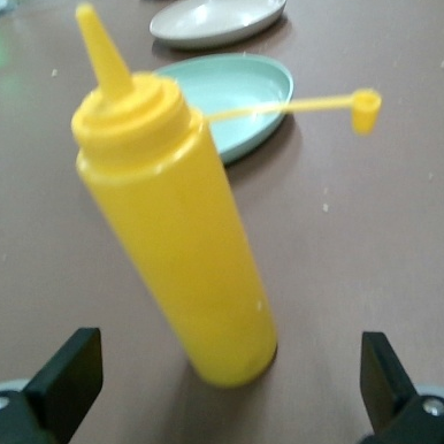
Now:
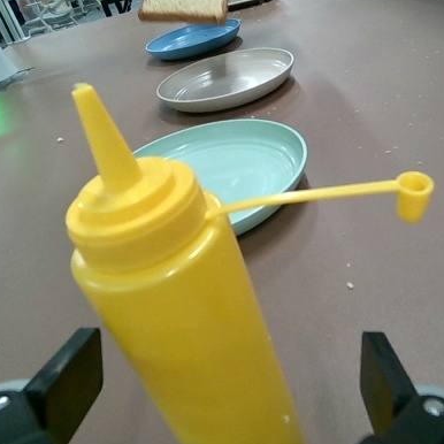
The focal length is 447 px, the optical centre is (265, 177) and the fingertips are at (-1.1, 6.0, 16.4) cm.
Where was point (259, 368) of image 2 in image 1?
[236, 260]
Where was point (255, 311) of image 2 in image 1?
[233, 211]
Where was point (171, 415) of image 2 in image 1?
[162, 298]
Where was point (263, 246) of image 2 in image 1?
[251, 172]
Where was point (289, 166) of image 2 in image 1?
[276, 102]
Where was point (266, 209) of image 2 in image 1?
[254, 139]
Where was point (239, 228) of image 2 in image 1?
[228, 156]
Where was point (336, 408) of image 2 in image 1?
[306, 308]
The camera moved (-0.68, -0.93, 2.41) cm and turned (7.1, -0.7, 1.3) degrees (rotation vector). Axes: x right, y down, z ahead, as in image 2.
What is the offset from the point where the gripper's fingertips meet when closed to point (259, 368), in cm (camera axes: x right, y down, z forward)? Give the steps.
In image 1: (236, 260)
Lens distortion: small
Without the rotation = (236, 260) rotated by (-7.1, 0.7, -1.3) degrees = (243, 319)
Disparity in y = 319 - 368 = -49 px
Pixels from centre = 319 - 177 = 142 px
Depth = (focal length · move down - pixels from centre · move ahead) / disparity = (447 · (-0.93) - 142 · 2.41) / (-49) = (-415.71 - 342.22) / (-49) = -757.93 / (-49) = 15.5 cm
Right of the camera = (x - centre x) · depth / focal length = (259 - 265) · 15.5 / 447 = -0.2 cm
Down from the camera = (y - centre y) · depth / focal length = (368 - 177) · 15.5 / 447 = 6.6 cm
Offset = (right, down, depth) - fingertips = (-0.2, 6.6, 15.5) - (-1.1, 6.0, 16.4) = (0.9, 0.6, -0.9) cm
Is that point where the fingertips would close? yes
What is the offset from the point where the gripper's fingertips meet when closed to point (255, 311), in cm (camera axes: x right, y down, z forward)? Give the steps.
In image 1: (233, 211)
Lens distortion: small
Without the rotation = (233, 211) rotated by (-7.1, 0.7, -1.3) degrees = (239, 268)
Disparity in y = 268 - 311 = -43 px
Pixels from centre = 268 - 177 = 91 px
Depth = (focal length · move down - pixels from centre · move ahead) / disparity = (447 · (-0.93) - 91 · 2.41) / (-43) = (-415.71 - 219.31) / (-43) = -635.02 / (-43) = 14.8 cm
Right of the camera = (x - centre x) · depth / focal length = (255 - 265) · 14.8 / 447 = -0.3 cm
Down from the camera = (y - centre y) · depth / focal length = (311 - 177) · 14.8 / 447 = 4.4 cm
Offset = (right, down, depth) - fingertips = (-0.3, 4.4, 14.8) - (-1.1, 6.0, 16.4) = (0.8, -1.6, -1.6) cm
Is that point where the fingertips would close? maybe
